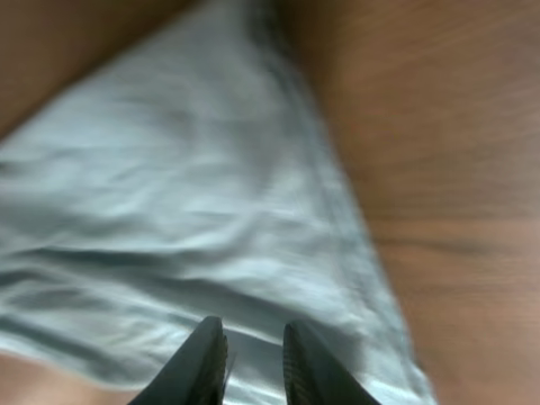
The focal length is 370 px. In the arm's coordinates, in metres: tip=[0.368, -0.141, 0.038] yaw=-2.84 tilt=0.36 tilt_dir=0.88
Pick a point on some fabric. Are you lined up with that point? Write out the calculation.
Fabric: pixel (152, 214)
Spot straight below the gripper: (292, 227)
Error right in the image: about -0.057 m
Error up in the image: about -0.006 m (as if seen from straight overhead; perspective puts the point's pixel above the landing spot)
Image right, in the arm's axes = (cos(yaw), sin(yaw)) = (cos(-2.84), sin(-2.84)) = (-0.955, -0.297)
Image up, in the arm's axes = (-sin(yaw), cos(yaw)) = (0.297, -0.955)
Move = error right * image right + error up * image up = -0.057 * (-0.955, -0.297) + (-0.006) * (0.297, -0.955) = (0.053, 0.023) m
New position = tip + move = (0.368, -0.141) + (0.053, 0.023) = (0.421, -0.118) m
Distance to move = sqrt(0.053^2 + 0.023^2) = 0.058 m
Lined up (within 0.02 m)? 0.058 >= 0.02, so no
